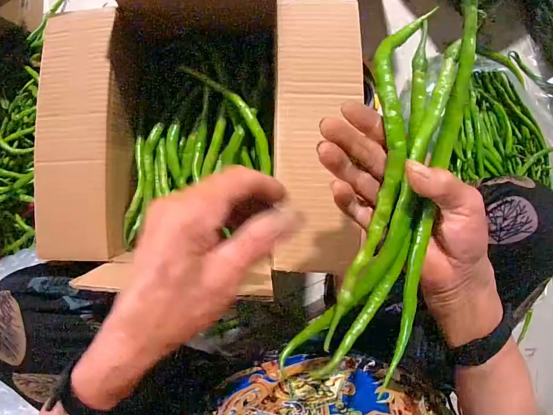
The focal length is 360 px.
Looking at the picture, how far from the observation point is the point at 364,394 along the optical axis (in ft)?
1.063

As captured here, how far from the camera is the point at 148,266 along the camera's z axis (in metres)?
0.179

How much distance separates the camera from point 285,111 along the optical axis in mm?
343

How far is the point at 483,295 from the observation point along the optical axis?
249mm

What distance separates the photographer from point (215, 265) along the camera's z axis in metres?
0.191

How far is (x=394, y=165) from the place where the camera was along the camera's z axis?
0.757ft

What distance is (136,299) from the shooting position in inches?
6.99

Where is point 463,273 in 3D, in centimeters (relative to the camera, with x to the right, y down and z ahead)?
(14.5, 4.8, 24.4)

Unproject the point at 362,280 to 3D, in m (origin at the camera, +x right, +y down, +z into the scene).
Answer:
(0.060, 0.050, 0.241)

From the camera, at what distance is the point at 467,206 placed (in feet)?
0.715

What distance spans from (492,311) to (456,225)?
9.6cm

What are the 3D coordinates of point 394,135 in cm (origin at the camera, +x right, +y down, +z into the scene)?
(8.0, -4.9, 22.9)

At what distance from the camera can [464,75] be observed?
0.218 meters
